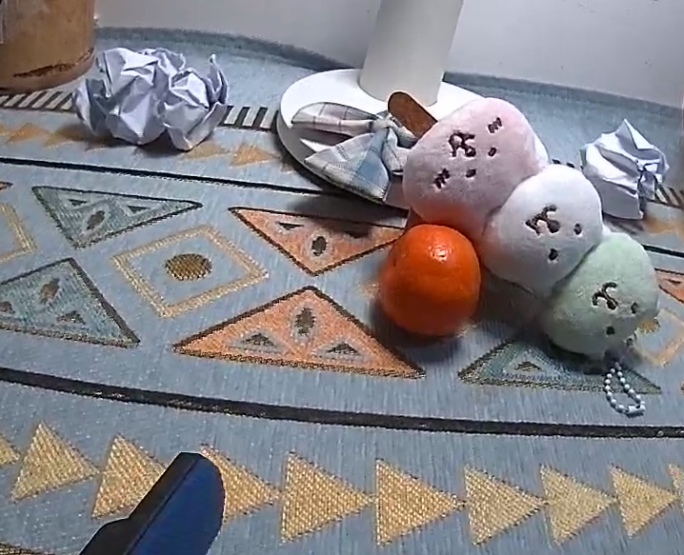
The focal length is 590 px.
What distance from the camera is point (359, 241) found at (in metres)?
0.257

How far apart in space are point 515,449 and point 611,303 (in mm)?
67

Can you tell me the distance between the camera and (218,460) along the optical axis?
0.164 m

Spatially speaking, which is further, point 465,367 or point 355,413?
point 465,367

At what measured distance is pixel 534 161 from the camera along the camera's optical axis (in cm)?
20.7

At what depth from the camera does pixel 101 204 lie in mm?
250

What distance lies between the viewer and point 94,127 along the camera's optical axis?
0.285m

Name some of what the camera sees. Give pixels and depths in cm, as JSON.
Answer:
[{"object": "three-ball plush", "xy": [533, 224], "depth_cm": 20.1}, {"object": "patterned mat", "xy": [170, 402], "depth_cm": 17.7}]

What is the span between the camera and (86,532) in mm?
138

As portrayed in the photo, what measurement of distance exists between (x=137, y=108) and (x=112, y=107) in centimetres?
1.3

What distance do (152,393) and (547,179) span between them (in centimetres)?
15.7

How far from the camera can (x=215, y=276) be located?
0.739 feet

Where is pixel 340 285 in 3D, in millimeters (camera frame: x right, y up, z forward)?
(-1, -3, 232)

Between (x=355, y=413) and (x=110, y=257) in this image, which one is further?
(x=110, y=257)

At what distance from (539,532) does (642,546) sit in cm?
3.6

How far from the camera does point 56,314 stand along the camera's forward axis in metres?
0.196

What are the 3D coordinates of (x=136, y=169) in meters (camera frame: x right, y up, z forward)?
(-0.103, 0.053, 0.275)

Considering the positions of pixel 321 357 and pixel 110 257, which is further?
pixel 110 257
